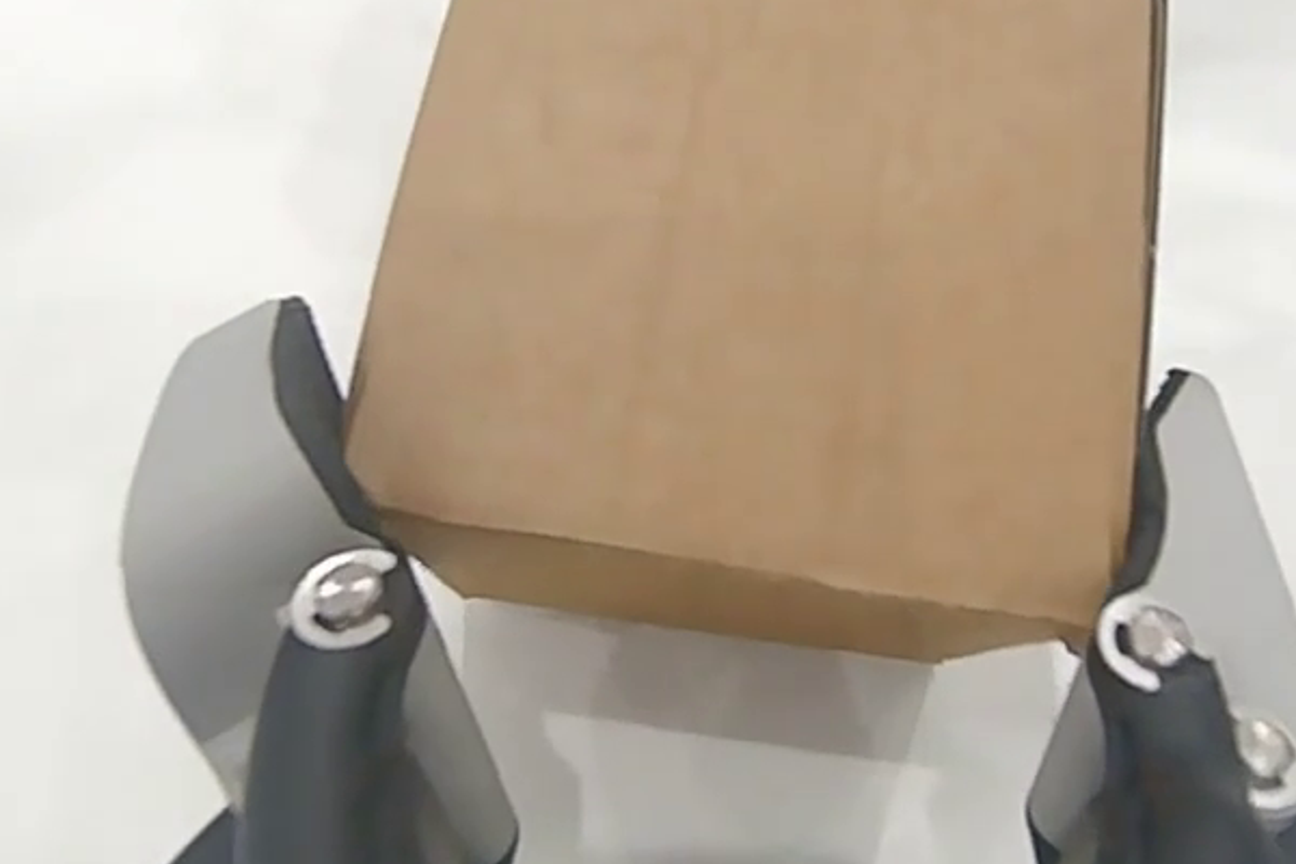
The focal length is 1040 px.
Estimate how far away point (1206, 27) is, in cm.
29.8
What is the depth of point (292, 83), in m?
0.24
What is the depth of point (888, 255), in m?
0.11
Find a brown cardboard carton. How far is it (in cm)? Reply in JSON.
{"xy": [757, 309], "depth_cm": 10.6}
